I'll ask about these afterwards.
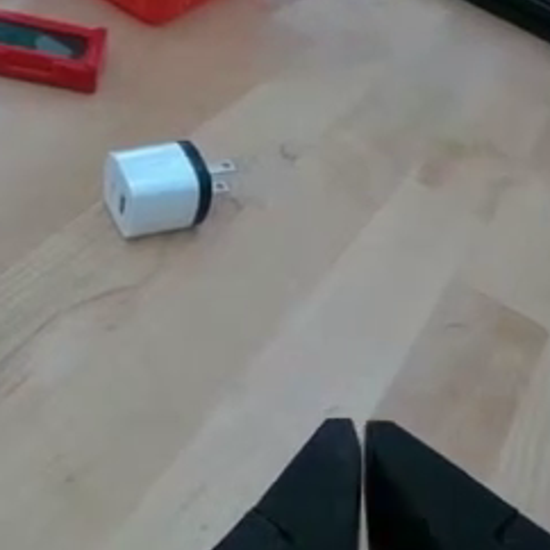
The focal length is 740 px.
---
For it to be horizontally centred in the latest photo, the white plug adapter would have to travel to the right.
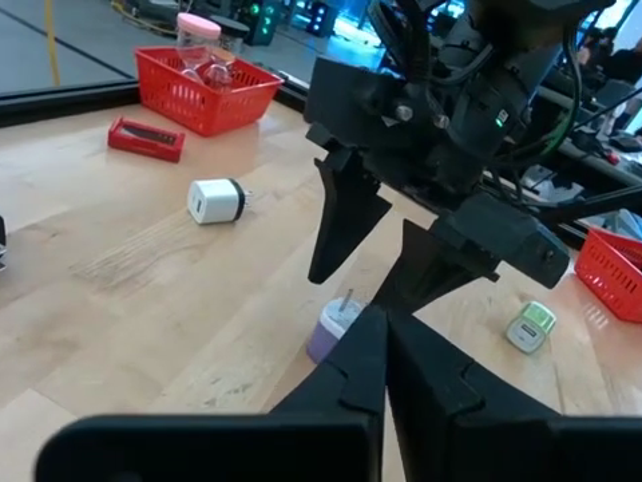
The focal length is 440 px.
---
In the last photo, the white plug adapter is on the left.
